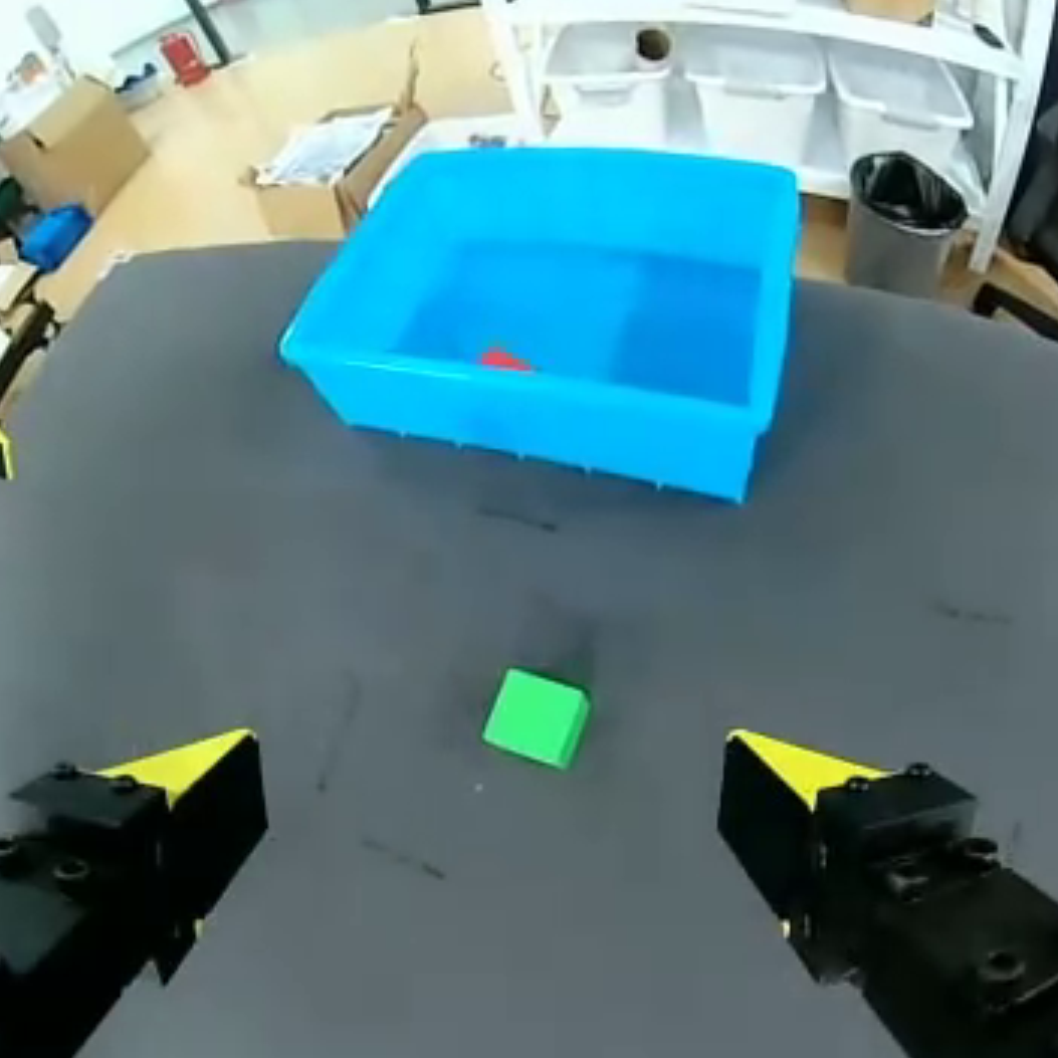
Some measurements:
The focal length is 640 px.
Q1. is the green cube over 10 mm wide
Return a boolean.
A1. true

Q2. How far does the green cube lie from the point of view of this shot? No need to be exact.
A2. roughly 224 mm

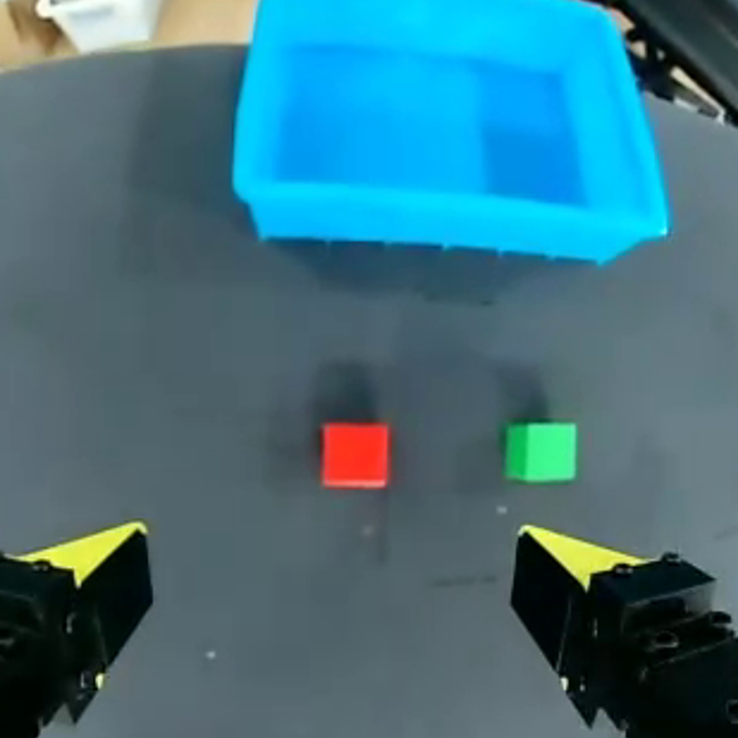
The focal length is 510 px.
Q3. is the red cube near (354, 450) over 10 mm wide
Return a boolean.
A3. true

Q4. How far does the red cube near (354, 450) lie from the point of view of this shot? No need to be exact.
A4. roughly 242 mm

